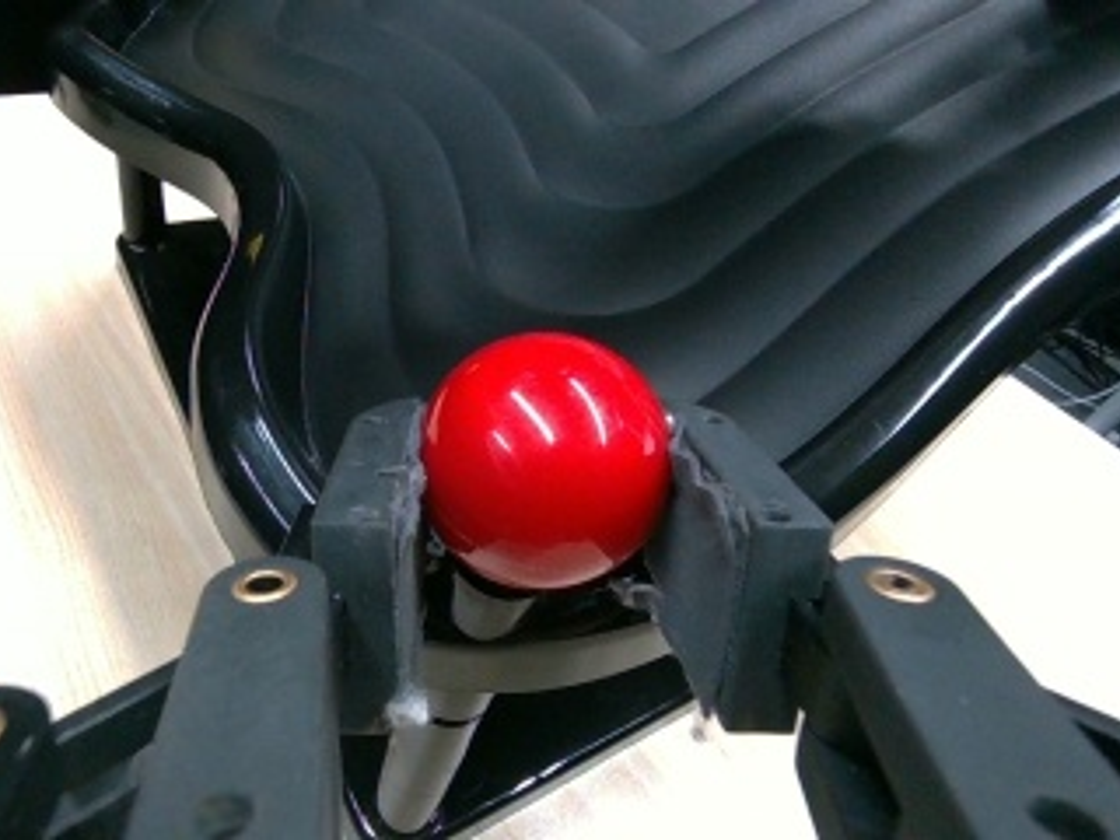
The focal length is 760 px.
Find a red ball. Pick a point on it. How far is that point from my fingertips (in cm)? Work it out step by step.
Where the fingertips would meet: at (528, 463), depth ~ 11.2 cm
Red ball: at (544, 421), depth ~ 8.5 cm
Forward = object depth - fingertip depth = 8.5 - 11.2 = -2.7 cm
Right of the fingertips ~ 0.0 cm
Down from the fingertips ~ -0.6 cm
Distance = sqrt(forward**2 + right**2 + down**2) = sqrt((-2.7)**2 + 0.0**2 + (-0.6)**2) = 2.8 cm
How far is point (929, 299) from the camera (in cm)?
13.4
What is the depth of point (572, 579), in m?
0.089
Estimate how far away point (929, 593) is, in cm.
6.7
